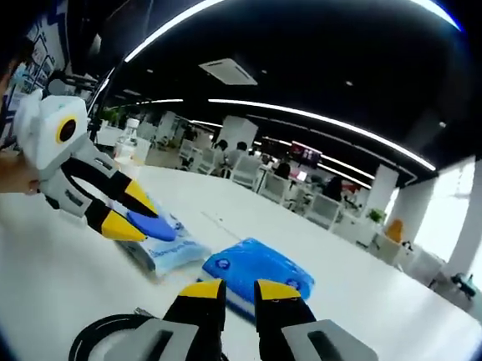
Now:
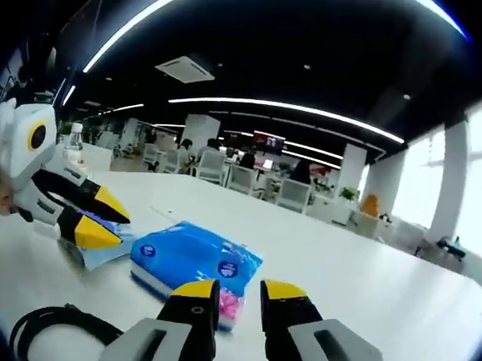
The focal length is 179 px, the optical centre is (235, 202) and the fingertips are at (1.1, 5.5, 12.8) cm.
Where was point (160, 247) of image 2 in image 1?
[234, 262]
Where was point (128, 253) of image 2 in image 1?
[193, 261]
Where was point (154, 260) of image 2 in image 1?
[227, 272]
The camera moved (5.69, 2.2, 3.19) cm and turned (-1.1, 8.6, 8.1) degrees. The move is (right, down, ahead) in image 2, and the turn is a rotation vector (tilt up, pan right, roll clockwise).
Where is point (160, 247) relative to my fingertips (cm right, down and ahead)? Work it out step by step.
Same point in image 1: (234, 262)
Lens distortion: too large to triangulate
Estimated depth ≈ 17.1 cm
Right of the camera ≈ -7.8 cm
Down from the camera ≈ 4.7 cm
From the fingertips = (right, down, depth) - fingertips = (-7.8, 4.7, 17.1) - (1.1, 5.5, 12.8) = (-8.9, -0.8, 4.3) cm
Is that point where the fingertips would close? no
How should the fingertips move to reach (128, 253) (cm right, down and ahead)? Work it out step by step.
Same point in image 1: (193, 261)
Lens distortion: too large to triangulate
Estimated depth ≈ 20.8 cm
Right of the camera ≈ -14.9 cm
Down from the camera ≈ 7.0 cm
From the fingertips = (right, down, depth) - fingertips = (-14.9, 7.0, 20.8) - (1.1, 5.5, 12.8) = (-16.0, 1.5, 8.0) cm
Is that point where the fingertips would close? no
